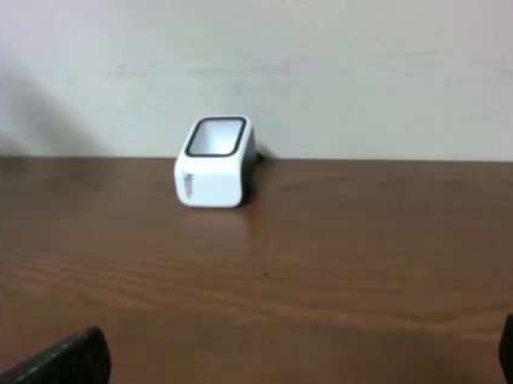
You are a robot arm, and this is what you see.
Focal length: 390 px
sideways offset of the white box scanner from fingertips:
left by 99 millimeters
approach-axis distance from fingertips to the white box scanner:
383 millimeters
